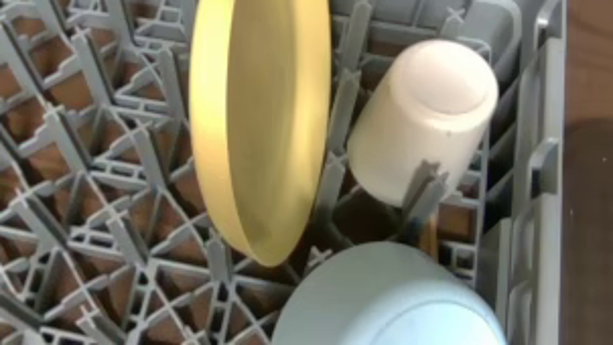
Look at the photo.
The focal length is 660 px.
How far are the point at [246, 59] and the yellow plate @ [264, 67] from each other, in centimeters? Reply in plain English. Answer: That's roughly 2.1cm.
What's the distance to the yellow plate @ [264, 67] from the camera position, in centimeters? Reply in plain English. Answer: It's about 38.1cm away.
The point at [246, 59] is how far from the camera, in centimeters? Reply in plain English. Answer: That's 36.2cm.
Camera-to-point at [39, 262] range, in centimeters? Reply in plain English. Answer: Its depth is about 39.5cm.
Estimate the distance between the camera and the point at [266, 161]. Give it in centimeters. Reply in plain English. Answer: Depth: 38.0cm.
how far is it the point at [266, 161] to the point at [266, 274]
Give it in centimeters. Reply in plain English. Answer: They're about 7.5cm apart.
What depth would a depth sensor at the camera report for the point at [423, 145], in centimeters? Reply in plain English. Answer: It's 36.0cm away.
